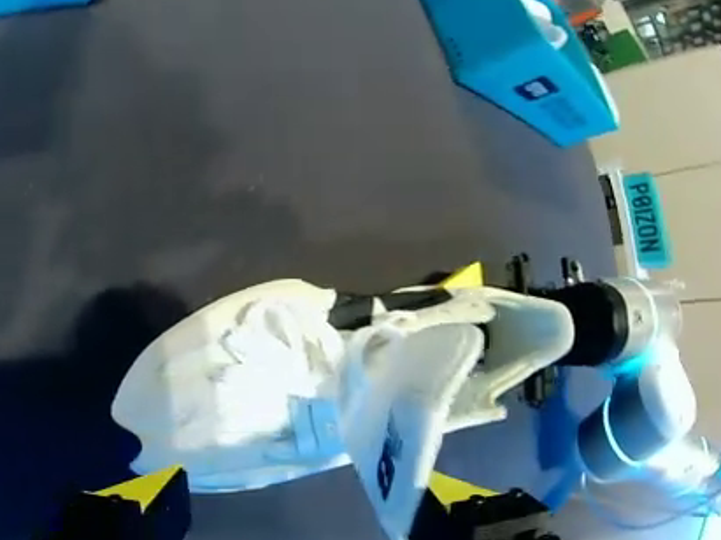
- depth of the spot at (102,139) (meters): 0.18
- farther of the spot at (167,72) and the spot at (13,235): spot at (167,72)
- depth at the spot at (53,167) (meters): 0.16
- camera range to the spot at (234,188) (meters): 0.23
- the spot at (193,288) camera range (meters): 0.20
